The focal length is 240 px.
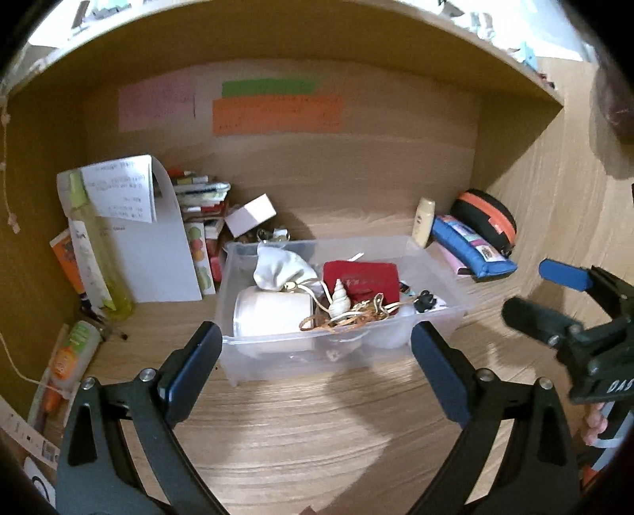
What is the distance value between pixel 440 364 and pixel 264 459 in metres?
0.174

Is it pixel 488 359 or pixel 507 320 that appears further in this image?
pixel 488 359

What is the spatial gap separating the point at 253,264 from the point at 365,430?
246mm

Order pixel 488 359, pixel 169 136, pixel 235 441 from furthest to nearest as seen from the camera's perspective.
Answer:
pixel 169 136 → pixel 488 359 → pixel 235 441

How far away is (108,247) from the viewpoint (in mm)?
244

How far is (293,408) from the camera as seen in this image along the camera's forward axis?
196mm

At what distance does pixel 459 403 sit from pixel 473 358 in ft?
0.791

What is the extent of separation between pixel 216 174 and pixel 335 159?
20.0cm

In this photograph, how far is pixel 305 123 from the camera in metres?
0.348

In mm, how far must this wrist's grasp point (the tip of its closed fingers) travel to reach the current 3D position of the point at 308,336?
63

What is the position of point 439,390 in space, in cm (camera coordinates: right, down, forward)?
(4.7, 5.2, 7.5)

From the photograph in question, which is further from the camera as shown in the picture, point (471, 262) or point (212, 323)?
point (471, 262)

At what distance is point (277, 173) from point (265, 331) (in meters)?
0.278

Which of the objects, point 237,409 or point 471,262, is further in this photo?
point 471,262

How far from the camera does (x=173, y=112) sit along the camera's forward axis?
0.286 m

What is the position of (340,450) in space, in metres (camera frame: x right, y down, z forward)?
(0.020, 0.167, 0.160)

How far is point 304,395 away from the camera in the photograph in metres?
0.210

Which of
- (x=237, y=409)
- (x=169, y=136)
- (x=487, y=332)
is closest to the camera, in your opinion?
(x=237, y=409)

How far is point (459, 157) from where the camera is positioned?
1.387ft

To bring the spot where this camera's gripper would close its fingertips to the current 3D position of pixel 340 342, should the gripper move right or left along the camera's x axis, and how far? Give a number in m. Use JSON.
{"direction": "right", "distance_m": 0.021}

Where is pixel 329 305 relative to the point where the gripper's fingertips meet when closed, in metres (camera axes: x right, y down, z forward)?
(0.012, 0.011, 0.093)

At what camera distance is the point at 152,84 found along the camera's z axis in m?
0.248

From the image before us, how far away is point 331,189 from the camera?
41.6cm

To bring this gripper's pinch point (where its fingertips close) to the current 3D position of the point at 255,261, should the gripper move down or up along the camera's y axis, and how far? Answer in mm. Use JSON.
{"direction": "up", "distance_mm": 28}

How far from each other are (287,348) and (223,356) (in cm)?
5.6

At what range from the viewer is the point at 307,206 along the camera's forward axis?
0.423 metres

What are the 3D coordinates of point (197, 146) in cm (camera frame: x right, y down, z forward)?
(-19.0, -17.5, 32.7)
